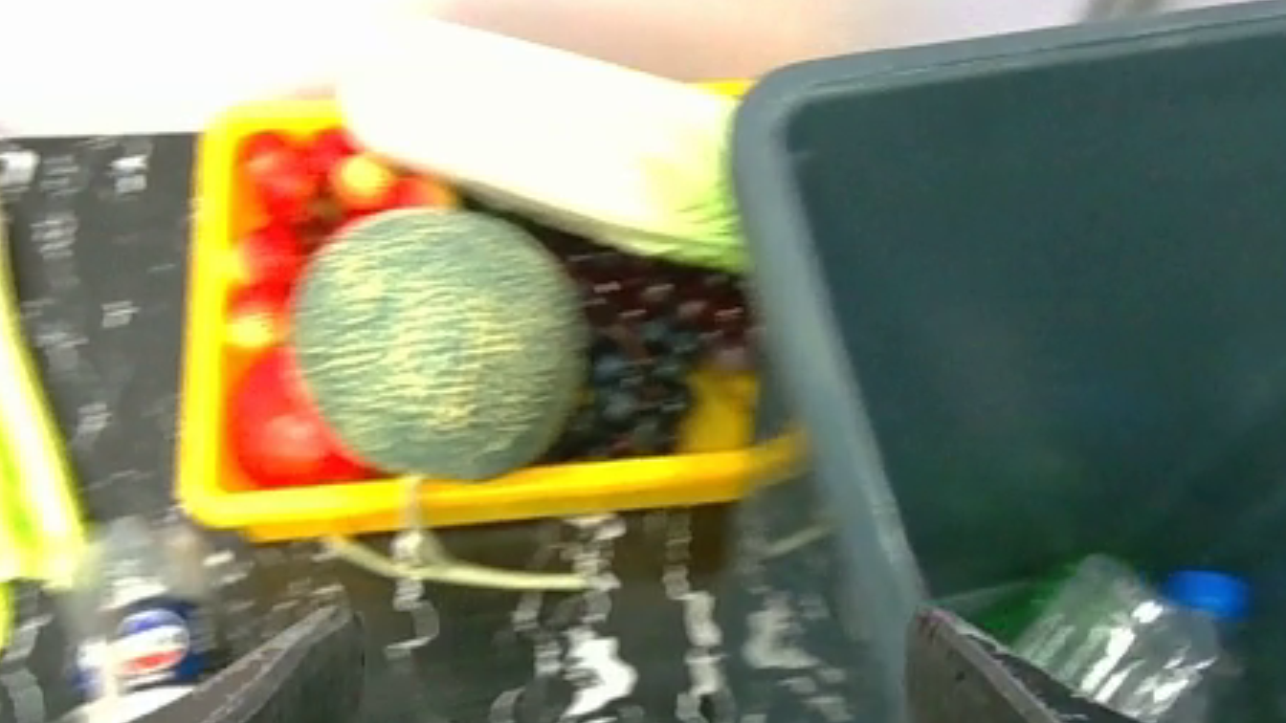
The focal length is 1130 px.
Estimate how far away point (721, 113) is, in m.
0.518
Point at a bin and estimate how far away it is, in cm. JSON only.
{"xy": [1172, 291], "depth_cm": 35.6}
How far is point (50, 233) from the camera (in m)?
0.633
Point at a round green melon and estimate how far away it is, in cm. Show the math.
Location: (440, 334)
Edges: (294, 344), (584, 344)
Apparent span = 584 - 294 = 290 px
Physical span ≈ 11.6 cm
Distance from the camera = focal length × physical span / apparent span = 1130 × 11.6 / 290 = 45.2 cm
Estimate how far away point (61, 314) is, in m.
0.609
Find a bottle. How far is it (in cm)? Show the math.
Location: (1141, 649)
Edges: (1049, 604), (1234, 668)
Apparent span = √((1234 - 1049)² + (668 - 604)²) = 196 px
Physical span ≈ 8.3 cm
Distance from the camera = focal length × physical span / apparent span = 1130 × 8.3 / 196 = 47.9 cm
